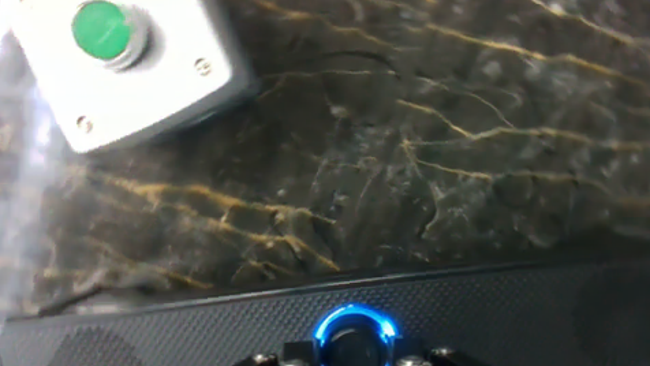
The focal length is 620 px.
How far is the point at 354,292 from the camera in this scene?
0.264 metres

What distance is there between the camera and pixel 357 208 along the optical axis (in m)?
0.320

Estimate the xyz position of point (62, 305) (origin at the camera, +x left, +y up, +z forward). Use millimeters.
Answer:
(137, -64, 335)

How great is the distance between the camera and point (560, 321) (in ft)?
0.835

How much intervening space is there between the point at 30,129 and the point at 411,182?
19.9 centimetres

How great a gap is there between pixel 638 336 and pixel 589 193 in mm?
83

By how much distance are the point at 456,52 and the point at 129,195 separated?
185 millimetres

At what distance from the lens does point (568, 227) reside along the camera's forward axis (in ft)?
1.024

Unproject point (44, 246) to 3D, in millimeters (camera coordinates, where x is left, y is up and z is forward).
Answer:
(146, -33, 334)

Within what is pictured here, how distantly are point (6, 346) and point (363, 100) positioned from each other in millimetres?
198

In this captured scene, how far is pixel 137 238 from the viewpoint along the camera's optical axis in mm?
330

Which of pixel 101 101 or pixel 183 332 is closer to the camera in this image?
pixel 101 101

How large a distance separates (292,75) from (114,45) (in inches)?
4.01

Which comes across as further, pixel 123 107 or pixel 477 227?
pixel 477 227

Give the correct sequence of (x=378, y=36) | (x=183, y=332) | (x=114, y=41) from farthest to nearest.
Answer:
(x=378, y=36)
(x=183, y=332)
(x=114, y=41)

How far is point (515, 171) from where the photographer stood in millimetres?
312

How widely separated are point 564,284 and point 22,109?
0.278 meters

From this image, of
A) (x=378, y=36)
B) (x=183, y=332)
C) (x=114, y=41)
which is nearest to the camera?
(x=114, y=41)

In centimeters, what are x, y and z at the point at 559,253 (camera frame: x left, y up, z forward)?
(-9.9, -3.0, 25.6)

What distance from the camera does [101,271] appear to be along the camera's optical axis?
33.2cm

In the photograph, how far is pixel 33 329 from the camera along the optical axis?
27.8 cm

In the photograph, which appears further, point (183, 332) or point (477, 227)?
point (477, 227)

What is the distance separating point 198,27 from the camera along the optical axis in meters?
0.247
